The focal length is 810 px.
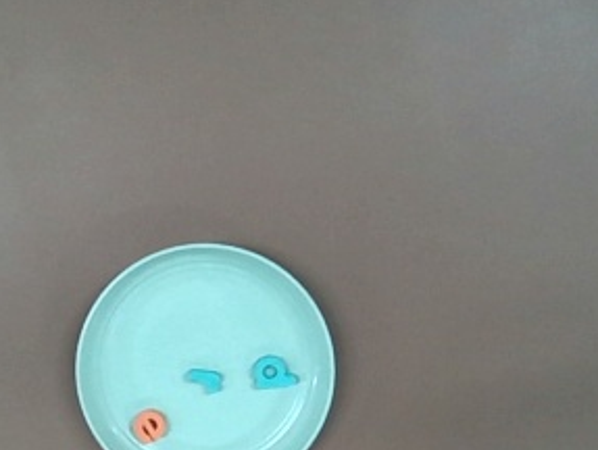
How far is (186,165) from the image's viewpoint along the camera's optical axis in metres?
0.624

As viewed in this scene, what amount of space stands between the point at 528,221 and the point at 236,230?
0.224m

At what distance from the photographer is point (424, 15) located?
2.092 feet

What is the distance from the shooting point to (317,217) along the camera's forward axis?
0.635m

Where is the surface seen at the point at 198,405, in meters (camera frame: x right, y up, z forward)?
(-0.079, -0.143, 0.627)

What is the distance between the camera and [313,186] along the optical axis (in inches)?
24.95

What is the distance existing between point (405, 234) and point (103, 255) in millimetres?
235

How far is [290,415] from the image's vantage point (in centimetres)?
63.1

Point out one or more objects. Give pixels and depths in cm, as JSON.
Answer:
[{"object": "green plate", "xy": [192, 313], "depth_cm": 62.4}]

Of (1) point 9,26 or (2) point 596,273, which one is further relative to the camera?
(2) point 596,273

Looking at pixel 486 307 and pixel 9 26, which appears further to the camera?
pixel 486 307

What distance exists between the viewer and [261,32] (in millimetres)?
627

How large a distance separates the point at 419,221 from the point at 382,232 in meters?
0.030

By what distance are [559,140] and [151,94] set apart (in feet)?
1.022

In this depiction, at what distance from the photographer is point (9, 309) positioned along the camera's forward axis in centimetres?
61.4

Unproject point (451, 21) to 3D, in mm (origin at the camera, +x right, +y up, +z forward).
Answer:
(111, 149, 640)

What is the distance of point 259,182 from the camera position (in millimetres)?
630
